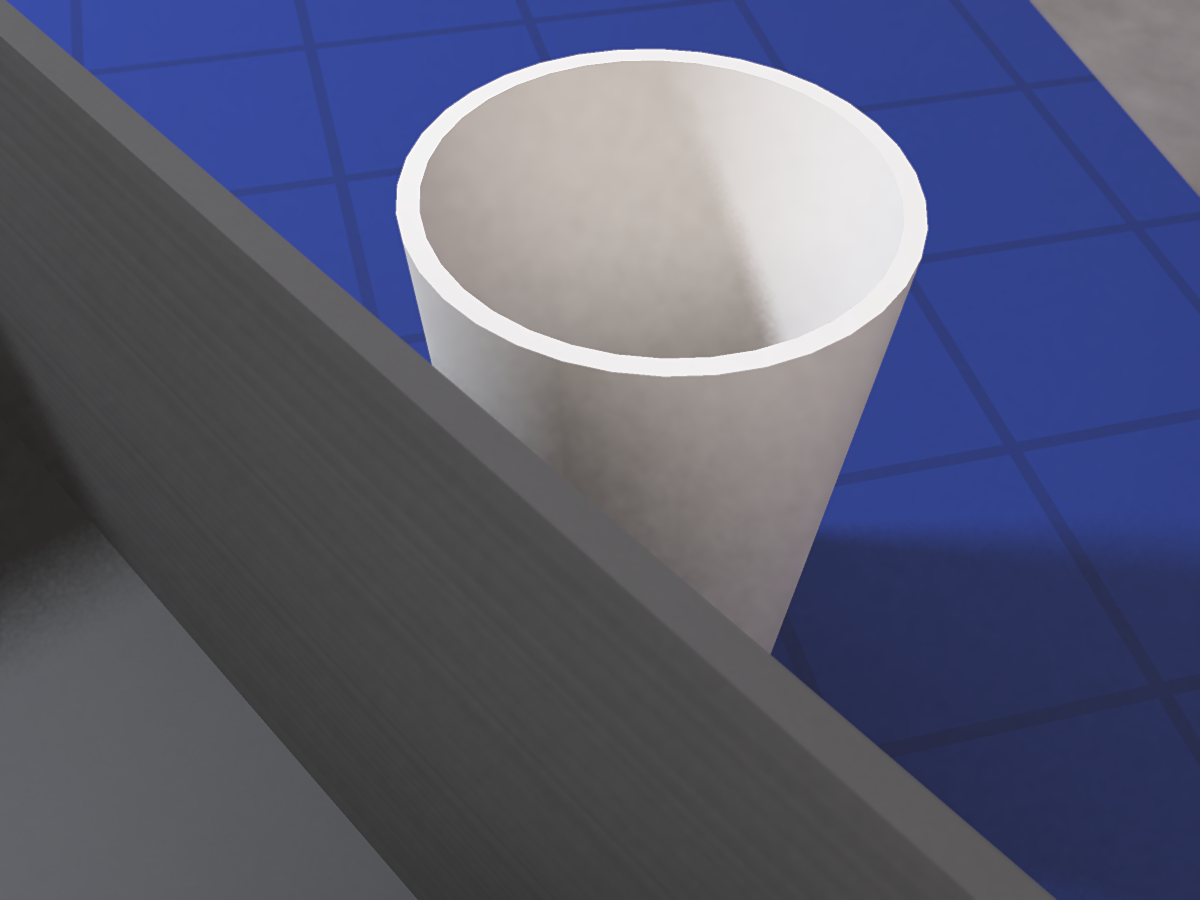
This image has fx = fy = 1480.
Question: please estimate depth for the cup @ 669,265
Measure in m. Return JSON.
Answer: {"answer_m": 0.240}

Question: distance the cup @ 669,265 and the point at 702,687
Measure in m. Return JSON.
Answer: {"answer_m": 0.131}

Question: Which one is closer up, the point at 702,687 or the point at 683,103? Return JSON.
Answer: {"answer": "point at 702,687"}

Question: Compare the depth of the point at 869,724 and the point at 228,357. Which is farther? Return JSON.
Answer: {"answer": "point at 869,724"}

